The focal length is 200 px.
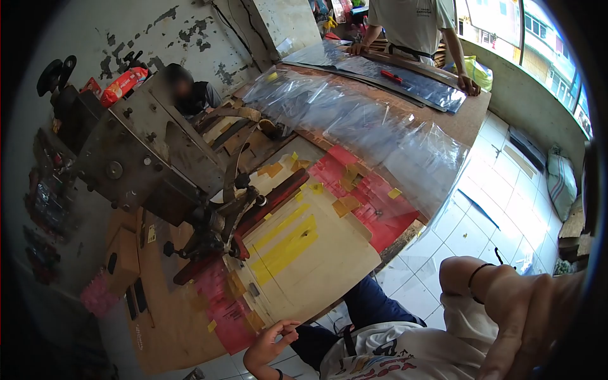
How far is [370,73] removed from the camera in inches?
27.63

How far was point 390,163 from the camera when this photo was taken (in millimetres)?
451

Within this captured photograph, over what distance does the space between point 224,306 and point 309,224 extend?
1.039 feet

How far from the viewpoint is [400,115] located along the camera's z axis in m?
0.530

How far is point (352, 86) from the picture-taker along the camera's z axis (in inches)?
26.80

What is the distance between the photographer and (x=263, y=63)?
1377mm

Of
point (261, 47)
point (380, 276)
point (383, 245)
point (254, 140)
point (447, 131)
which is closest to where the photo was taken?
point (383, 245)

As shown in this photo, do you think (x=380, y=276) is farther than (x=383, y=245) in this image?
Yes

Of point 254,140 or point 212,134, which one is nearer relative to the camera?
point 254,140

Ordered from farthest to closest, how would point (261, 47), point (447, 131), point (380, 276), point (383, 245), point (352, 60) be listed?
point (261, 47) → point (380, 276) → point (352, 60) → point (447, 131) → point (383, 245)

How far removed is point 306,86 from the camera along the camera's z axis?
738 millimetres

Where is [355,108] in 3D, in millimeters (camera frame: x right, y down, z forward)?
(184, -261, 595)

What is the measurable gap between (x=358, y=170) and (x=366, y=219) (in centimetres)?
13.4

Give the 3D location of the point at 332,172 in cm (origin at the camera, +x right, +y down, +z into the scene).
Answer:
(8.7, -4.0, 52.5)

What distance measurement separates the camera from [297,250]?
43.8cm

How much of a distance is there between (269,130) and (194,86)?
75.8 centimetres

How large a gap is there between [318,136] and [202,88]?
935mm

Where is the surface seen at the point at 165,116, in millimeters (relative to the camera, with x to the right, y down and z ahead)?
(-332, -173, 371)

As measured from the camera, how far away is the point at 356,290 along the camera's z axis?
511mm

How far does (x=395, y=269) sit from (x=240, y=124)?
3.955 feet

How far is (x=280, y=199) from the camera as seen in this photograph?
0.470m

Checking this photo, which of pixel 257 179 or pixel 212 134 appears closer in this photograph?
pixel 257 179

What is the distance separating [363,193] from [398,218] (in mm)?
104
